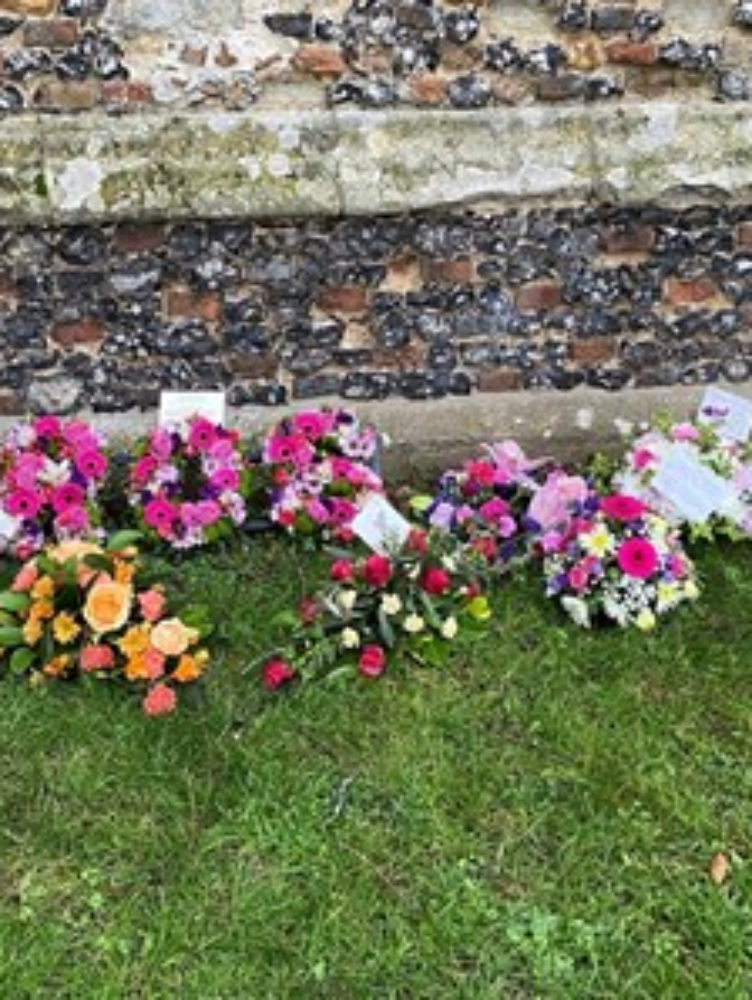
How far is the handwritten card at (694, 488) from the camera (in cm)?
366.2
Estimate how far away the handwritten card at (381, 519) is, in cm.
353.1
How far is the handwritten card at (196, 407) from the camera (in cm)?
373.4
